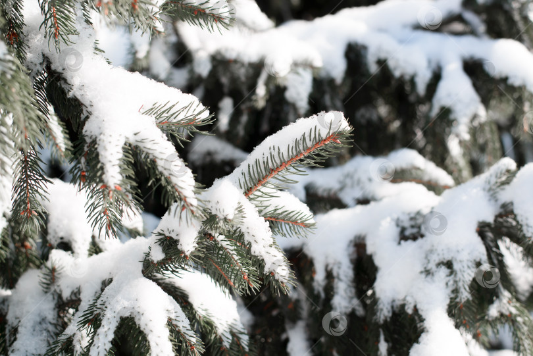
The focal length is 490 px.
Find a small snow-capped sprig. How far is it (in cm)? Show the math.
Location: (291, 152)
Edges: (236, 185), (345, 120)
Apparent span = sqrt((345 - 236)^2 + (185 - 120)^2) = 127 px
Physical span: about 12.0 cm
Depth = focal length * physical span / apparent span = 490 * 12.0 / 127 = 46.3 cm
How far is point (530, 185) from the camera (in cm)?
57.4
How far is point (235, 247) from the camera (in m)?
0.47
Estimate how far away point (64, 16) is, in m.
0.43
